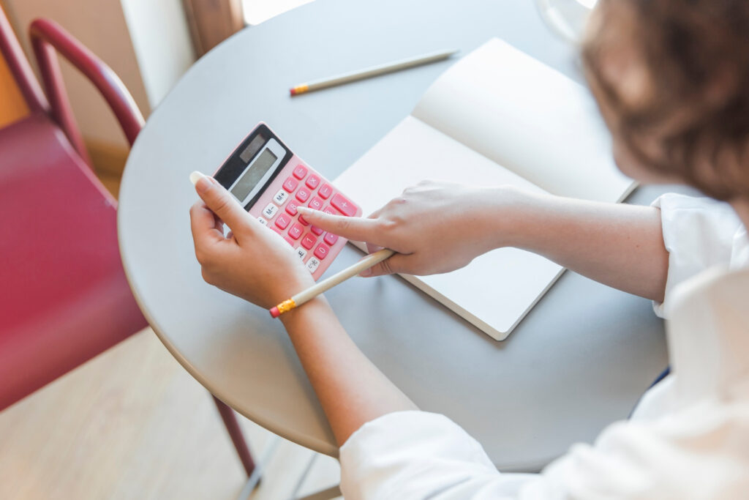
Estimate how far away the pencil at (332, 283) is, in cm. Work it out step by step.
Edge pixels: (271, 315), (390, 250)
Real size across the view: about 12.5 cm
Size in the image = sqrt((390 - 271)^2 + (315 - 250)^2) = 136 px
Focal length: about 660 px
Distance from the camera = focal length * real size / size in the image = 660 * 12.5 / 136 = 60.7 cm
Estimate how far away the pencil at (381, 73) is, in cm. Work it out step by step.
Edge pixels: (288, 93), (457, 52)
Real size across the view: about 21.7 cm
Size in the image = sqrt((457 - 288)^2 + (93 - 52)^2) = 174 px
Distance from the camera = focal length * real size / size in the image = 660 * 21.7 / 174 = 82.3 cm
